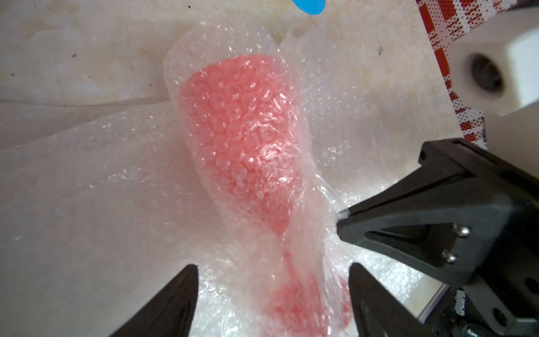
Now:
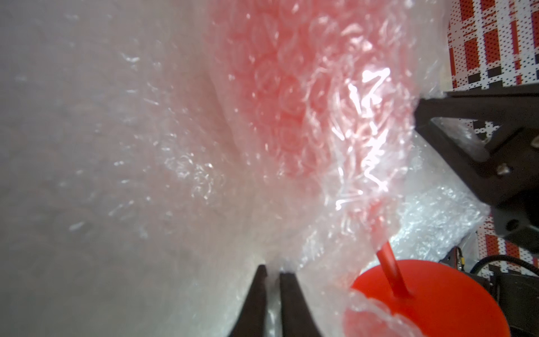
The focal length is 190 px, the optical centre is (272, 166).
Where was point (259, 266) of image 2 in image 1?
moved
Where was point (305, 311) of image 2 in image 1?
on the gripper
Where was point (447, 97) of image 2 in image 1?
moved
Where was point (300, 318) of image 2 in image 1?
on the gripper
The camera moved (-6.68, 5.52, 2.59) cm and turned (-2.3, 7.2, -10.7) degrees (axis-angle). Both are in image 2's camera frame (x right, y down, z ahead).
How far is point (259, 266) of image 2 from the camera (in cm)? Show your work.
Match in image 1: it moved, so can't triangulate
Estimated depth ≈ 8.7 cm
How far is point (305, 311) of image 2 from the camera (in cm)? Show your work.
Match in image 1: it moves with the camera, so can't triangulate
Estimated depth ≈ 6.5 cm
